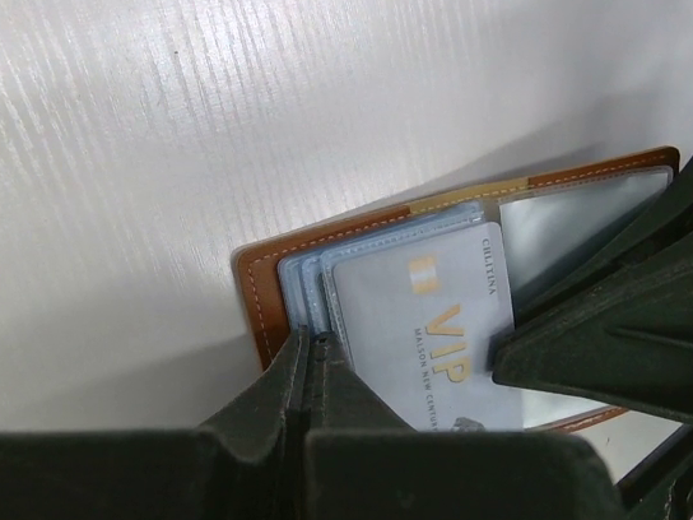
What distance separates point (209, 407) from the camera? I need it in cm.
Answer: roughly 14.4 cm
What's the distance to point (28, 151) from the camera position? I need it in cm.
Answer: roughly 11.1 cm
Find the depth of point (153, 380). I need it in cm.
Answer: roughly 13.4 cm
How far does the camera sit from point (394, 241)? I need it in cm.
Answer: roughly 15.2 cm
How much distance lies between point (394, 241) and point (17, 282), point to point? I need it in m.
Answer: roughly 0.099 m
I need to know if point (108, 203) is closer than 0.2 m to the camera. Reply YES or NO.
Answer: YES
